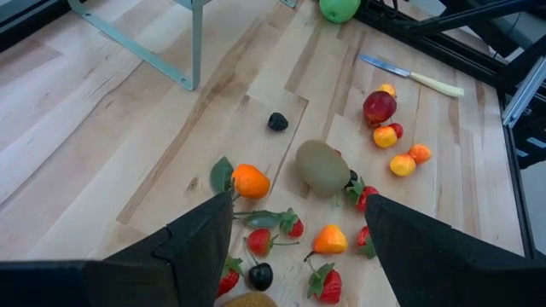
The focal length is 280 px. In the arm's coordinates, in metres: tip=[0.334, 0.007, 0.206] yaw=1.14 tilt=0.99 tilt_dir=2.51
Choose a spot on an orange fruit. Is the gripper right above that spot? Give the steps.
Orange fruit: pixel (250, 181)
Where the gripper would land: (230, 285)
Gap right in the picture ≈ 0.009 m
Gap up in the picture ≈ 0.096 m
Picture right, in the arm's axes = (cos(yaw), sin(yaw)) = (cos(1.14), sin(1.14)) = (0.418, 0.909)
Picture up, in the arm's axes = (-sin(yaw), cos(yaw)) = (-0.909, 0.418)
Move = gap right · picture right + gap up · picture up = 0.009 · (0.418, 0.909) + 0.096 · (-0.909, 0.418) = (-0.084, 0.048) m
Goal = tip + move = (0.334, 0.007) + (-0.084, 0.048) = (0.250, 0.055) m
Length of the move = √((-0.084)² + 0.048²) = 0.097 m
Lined up (within 0.02 m)? 0.097 ≥ 0.02, so no
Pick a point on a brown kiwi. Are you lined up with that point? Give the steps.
Brown kiwi: pixel (322, 165)
Where the gripper would land: (230, 285)
Gap right in the picture ≈ 0.091 m
Gap up in the picture ≈ 0.130 m
Picture right, in the arm's axes = (cos(yaw), sin(yaw)) = (cos(1.14), sin(1.14)) = (0.418, 0.909)
Picture up, in the arm's axes = (-sin(yaw), cos(yaw)) = (-0.909, 0.418)
Move = gap right · picture right + gap up · picture up = 0.091 · (0.418, 0.909) + 0.130 · (-0.909, 0.418) = (-0.080, 0.137) m
Goal = tip + move = (0.334, 0.007) + (-0.080, 0.137) = (0.254, 0.144) m
Length of the move = √((-0.080)² + 0.137²) = 0.159 m
Lined up (within 0.02 m)? 0.159 ≥ 0.02, so no
